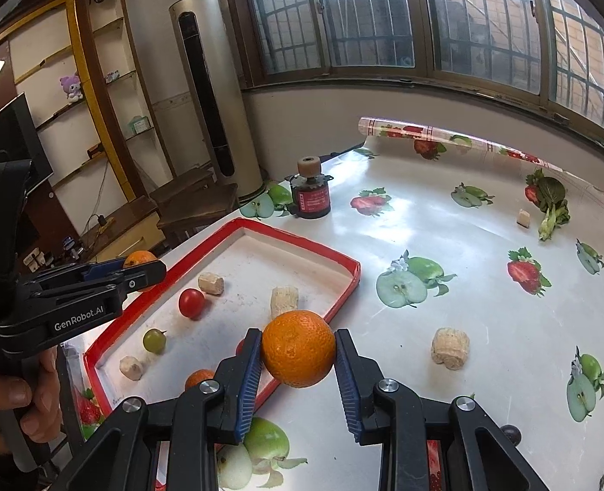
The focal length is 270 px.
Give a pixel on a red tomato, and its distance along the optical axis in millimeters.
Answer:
(192, 302), 273 millimeters

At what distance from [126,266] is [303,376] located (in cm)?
17.7

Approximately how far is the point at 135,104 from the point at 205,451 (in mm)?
2190

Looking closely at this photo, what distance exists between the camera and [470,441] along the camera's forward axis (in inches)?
1.66

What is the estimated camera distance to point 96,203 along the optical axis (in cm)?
155.0

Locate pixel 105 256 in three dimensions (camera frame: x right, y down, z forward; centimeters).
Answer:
(-126.3, 4.0, 136.7)

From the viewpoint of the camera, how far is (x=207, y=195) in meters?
1.215

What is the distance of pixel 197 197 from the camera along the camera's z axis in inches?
47.87

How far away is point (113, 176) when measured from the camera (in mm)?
1590

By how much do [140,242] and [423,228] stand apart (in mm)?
1728

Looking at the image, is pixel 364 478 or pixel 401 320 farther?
pixel 401 320

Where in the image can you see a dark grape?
[511, 434]

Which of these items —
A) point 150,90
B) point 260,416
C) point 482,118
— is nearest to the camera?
point 260,416

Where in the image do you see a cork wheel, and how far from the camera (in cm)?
[309,166], 36.2 cm

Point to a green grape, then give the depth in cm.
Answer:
[154, 341], 24.1 cm

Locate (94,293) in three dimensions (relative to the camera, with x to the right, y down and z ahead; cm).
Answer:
(-11.3, 2.3, 11.0)

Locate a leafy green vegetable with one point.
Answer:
(552,207)

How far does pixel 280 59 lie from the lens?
1716 mm

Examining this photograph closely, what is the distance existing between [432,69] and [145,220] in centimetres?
191.3

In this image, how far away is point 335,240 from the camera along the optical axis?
362 millimetres

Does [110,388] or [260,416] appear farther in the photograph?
[110,388]

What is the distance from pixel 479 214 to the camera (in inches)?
14.31
